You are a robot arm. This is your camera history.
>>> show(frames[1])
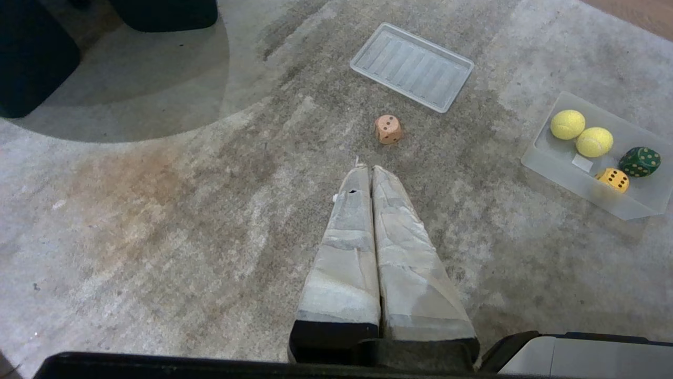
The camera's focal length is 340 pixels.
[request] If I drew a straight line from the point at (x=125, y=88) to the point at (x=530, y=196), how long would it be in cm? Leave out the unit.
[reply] 99.9
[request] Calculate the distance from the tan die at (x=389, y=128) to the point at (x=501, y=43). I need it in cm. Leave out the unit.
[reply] 44.9
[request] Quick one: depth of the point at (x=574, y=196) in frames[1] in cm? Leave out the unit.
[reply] 73.7
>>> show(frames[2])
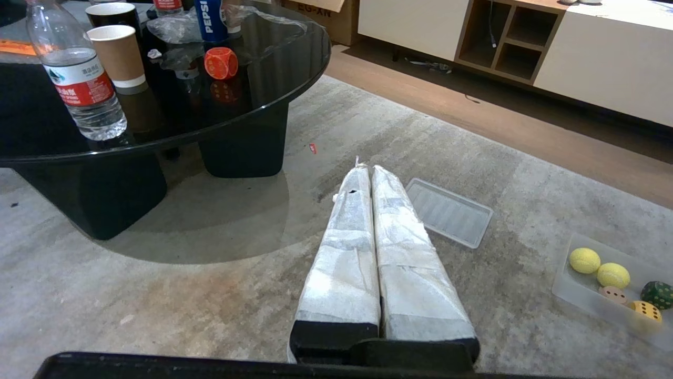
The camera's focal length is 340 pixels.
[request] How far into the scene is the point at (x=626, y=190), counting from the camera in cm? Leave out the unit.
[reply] 116.2
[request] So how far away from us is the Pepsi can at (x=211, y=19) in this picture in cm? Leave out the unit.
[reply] 80.3
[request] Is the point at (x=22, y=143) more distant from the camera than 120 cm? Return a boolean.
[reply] false
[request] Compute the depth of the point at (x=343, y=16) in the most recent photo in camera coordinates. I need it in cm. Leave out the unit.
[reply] 198.7
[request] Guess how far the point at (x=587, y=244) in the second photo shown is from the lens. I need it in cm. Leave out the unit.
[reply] 89.0
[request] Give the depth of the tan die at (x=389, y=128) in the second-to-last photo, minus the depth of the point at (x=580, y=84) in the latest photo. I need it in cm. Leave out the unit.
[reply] -63.4
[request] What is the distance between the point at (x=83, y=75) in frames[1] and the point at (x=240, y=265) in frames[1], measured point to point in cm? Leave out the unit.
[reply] 66.7
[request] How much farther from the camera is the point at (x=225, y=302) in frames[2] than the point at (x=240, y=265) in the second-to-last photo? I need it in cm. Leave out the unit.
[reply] 12.6
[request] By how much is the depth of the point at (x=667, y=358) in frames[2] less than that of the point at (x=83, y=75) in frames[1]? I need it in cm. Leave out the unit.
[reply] 12.6
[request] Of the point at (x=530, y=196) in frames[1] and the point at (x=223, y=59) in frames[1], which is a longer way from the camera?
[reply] point at (x=223, y=59) in frames[1]
